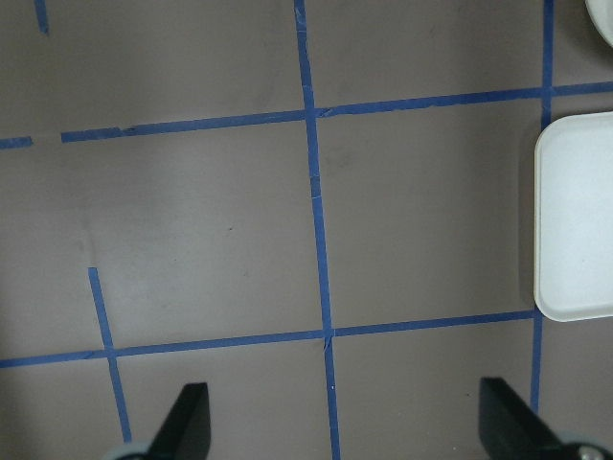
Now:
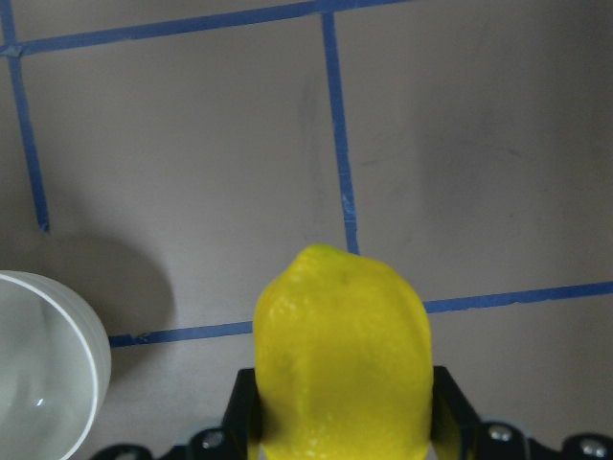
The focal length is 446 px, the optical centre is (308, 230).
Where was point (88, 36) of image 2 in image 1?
out of view
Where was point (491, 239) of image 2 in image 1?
[382, 58]
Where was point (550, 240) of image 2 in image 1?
[428, 60]
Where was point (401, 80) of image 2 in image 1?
out of view
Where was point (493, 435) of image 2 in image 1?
on the gripper
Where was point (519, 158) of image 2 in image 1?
out of view
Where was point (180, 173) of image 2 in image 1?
out of view
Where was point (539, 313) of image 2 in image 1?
[419, 122]
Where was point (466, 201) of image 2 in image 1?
[362, 26]
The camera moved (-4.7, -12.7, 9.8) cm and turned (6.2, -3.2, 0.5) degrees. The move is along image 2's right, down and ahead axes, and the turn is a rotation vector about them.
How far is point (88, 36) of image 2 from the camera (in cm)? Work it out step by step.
Same point in image 1: out of view, so can't triangulate
Depth by eye: about 33.8 cm
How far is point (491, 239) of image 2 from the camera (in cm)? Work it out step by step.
Same point in image 1: (382, 58)
Lens distortion: small
Without the rotation = (382, 58) rotated by (-6.2, 3.2, -0.5) degrees = (404, 109)
Shift in y = 109 - 239 = -130 px
Pixels from centre = 109 - 230 = -121 px
Depth = (focal length * move down - pixels from centre * move ahead) / shift = (446 * (-12.7) - (-121) * 9.8) / (-130) = (-5664.2 - (-1185.8)) / (-130) = -4478.4 / (-130) = 34.4 cm
